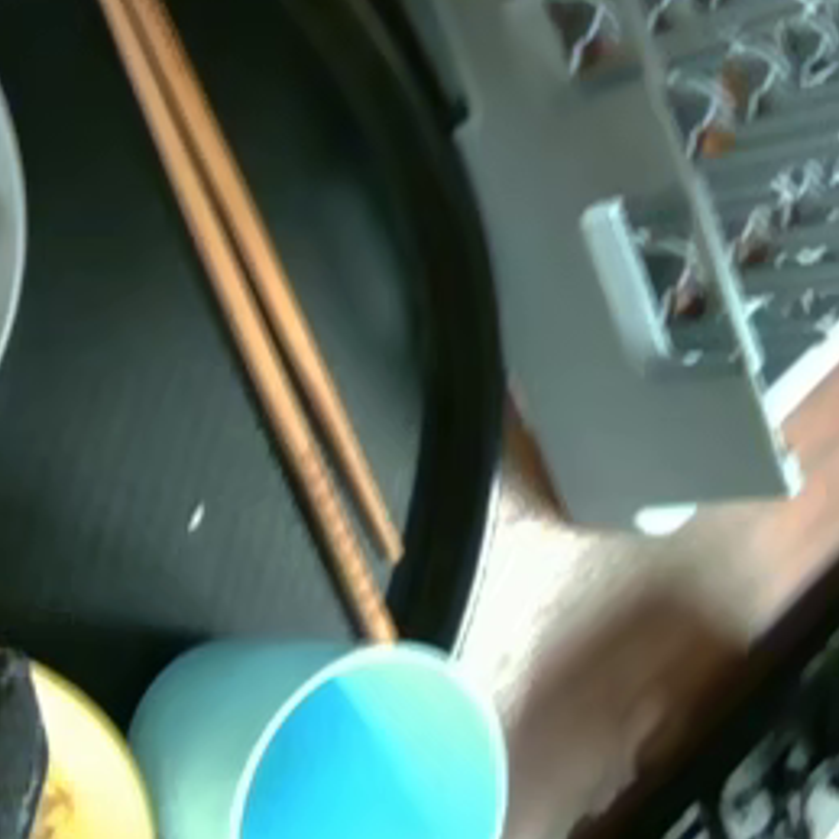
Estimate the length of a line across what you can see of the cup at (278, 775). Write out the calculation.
Actual span ≈ 9.0 cm
Opposite edges: (147, 775), (506, 775)
Apparent span = 506 - 147 = 359 px
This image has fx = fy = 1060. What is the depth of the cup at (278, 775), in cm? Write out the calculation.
Depth = focal length * actual span / apparent span = 1060 * 9.0 / 359 = 26.6 cm
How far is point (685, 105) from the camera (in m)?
0.459
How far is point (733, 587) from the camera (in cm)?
48.4
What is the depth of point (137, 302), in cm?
30.2
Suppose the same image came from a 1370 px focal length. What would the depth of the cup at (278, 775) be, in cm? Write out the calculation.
Depth = focal length * actual span / apparent span = 1370 * 9.0 / 359 = 34.3 cm
